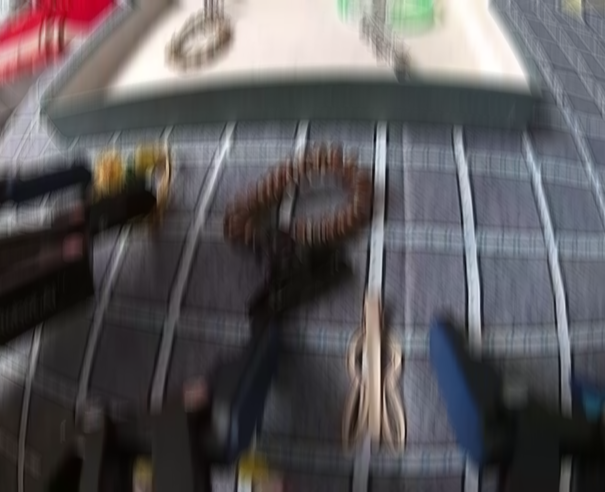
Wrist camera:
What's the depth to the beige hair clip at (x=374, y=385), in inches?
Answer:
The beige hair clip at (x=374, y=385) is at a depth of 4.5in.
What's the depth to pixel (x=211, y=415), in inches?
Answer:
The range from the camera to pixel (x=211, y=415) is 3.0in.
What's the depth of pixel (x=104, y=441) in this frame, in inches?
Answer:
The camera sees pixel (x=104, y=441) at a depth of 2.5in.
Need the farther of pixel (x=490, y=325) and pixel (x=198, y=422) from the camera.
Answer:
For pixel (x=490, y=325) versus pixel (x=198, y=422), the deeper object is pixel (x=490, y=325).
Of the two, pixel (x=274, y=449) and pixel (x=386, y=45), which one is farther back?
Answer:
As for pixel (x=274, y=449) and pixel (x=386, y=45), the farther away is pixel (x=386, y=45).
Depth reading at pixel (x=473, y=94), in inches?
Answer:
Seen from the camera, pixel (x=473, y=94) lies at a depth of 5.5in.
